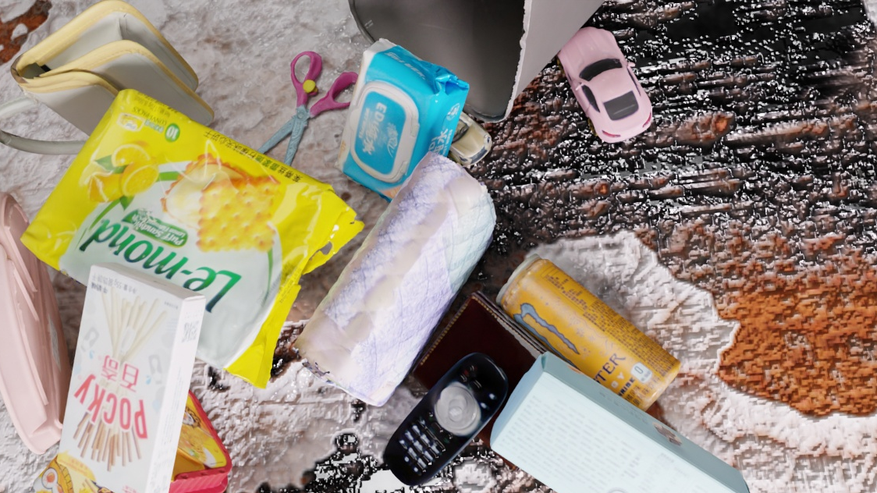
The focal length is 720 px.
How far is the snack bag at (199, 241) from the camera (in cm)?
56.6
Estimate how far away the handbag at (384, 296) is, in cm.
58.4
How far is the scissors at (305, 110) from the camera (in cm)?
71.7
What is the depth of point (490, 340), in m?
0.58
